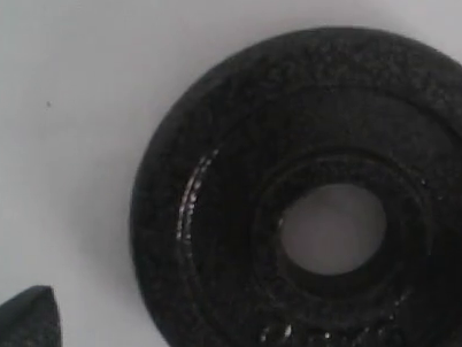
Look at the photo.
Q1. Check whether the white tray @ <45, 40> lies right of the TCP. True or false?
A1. false

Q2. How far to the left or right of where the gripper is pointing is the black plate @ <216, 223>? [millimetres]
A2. left: 16 mm

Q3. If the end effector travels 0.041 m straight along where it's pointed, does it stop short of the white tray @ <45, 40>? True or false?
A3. false

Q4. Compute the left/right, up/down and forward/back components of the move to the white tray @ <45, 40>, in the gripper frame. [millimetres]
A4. left: 53 mm, up: 56 mm, forward: 24 mm

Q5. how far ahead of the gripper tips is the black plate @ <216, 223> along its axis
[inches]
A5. roughly 0.3 in

